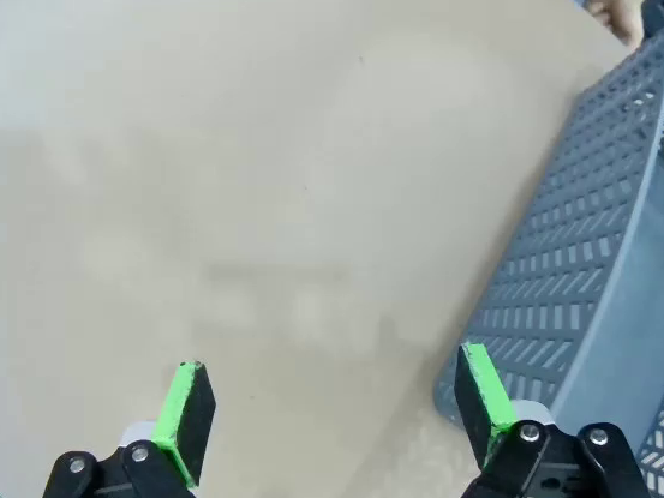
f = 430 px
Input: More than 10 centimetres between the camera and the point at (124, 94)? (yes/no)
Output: Yes.
